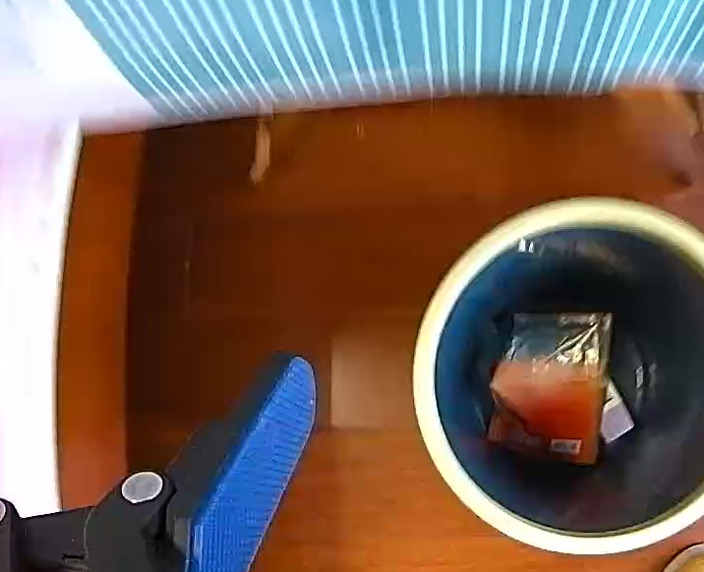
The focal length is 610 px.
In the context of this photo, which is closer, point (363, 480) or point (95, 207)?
point (95, 207)

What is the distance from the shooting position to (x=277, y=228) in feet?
2.19

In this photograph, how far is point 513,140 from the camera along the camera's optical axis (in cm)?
62.6

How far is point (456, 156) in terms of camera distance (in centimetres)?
63.6

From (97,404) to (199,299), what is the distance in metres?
0.19

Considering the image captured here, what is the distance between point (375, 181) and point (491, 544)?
42.0 centimetres

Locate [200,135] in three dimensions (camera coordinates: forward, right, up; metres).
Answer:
(0.714, -0.193, 0.176)

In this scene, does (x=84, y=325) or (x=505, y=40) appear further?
(x=84, y=325)

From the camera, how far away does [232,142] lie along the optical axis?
27.62 inches

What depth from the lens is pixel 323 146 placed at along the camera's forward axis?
67.1cm

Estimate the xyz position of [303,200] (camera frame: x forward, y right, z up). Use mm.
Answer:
(665, -55, 92)

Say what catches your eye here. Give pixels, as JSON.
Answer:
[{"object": "red-orange packet", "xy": [551, 398]}]

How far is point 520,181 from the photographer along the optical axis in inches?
24.34

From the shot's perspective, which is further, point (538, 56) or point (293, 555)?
point (293, 555)

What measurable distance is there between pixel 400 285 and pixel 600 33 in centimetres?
53.7

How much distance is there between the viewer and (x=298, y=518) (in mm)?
671

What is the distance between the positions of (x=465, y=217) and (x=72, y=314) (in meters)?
0.41

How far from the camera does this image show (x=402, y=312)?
0.63m
